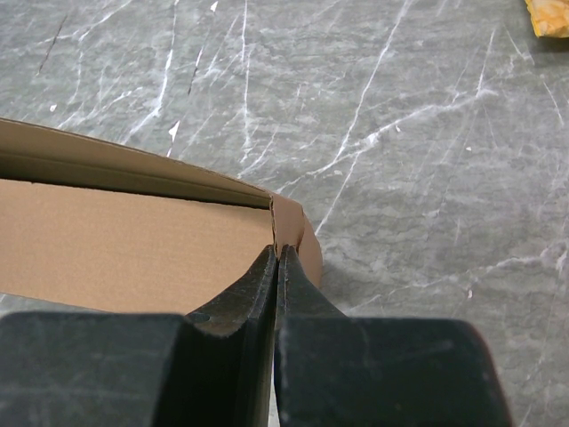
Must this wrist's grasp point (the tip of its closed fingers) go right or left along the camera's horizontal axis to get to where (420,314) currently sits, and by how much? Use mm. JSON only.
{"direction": "right", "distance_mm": 127}

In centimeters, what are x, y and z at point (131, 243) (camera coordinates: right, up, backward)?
(-7.9, -1.5, -17.2)

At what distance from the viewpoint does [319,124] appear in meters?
0.40

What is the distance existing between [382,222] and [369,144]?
91 millimetres

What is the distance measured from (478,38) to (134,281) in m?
0.46

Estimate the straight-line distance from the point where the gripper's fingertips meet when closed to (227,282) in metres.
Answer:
0.03

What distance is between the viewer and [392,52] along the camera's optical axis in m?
0.42

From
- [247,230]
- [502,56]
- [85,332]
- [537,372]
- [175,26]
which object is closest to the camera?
[85,332]

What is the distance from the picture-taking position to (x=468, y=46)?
1.350 ft

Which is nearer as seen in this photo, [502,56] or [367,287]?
[367,287]

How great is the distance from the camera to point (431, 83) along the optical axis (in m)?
0.40

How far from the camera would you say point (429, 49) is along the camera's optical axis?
0.42m

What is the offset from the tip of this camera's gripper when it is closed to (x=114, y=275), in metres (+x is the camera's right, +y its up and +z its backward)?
(-0.081, -0.013, -0.021)

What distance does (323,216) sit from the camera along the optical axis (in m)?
0.36

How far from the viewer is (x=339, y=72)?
1.377 ft

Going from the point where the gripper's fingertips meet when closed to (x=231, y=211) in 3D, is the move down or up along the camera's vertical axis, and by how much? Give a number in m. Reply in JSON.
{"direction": "up", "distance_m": 0.019}

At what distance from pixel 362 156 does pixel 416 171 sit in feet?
0.19

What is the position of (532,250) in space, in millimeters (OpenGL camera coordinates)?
(232, -37, -332)

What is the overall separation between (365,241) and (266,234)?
209mm

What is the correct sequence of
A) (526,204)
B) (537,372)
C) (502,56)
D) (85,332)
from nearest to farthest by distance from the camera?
(85,332) → (537,372) → (526,204) → (502,56)

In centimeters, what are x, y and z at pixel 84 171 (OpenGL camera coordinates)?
(-11.0, 2.2, -18.5)

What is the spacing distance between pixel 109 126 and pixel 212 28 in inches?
7.33

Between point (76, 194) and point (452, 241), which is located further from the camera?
point (452, 241)

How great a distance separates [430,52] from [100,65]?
0.43 metres

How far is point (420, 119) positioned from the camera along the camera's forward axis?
388 millimetres

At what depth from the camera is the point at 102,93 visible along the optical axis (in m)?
0.45

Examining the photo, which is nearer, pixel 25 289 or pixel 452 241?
pixel 25 289
